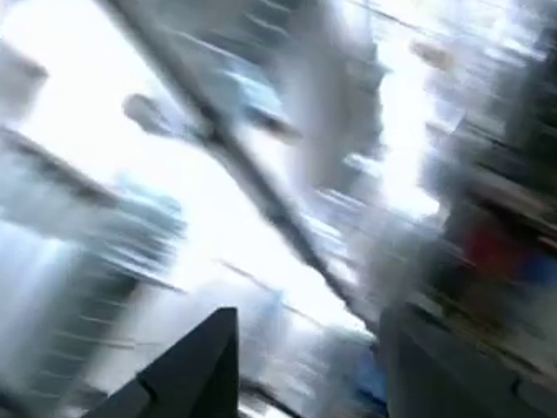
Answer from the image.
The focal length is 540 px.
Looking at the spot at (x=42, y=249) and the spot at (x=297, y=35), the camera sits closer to the spot at (x=42, y=249).
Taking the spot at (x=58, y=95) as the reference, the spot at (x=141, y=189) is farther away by 1.5 ft.
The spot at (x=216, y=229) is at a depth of 8.9 ft.
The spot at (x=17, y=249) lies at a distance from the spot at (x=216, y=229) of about 3.5 ft.
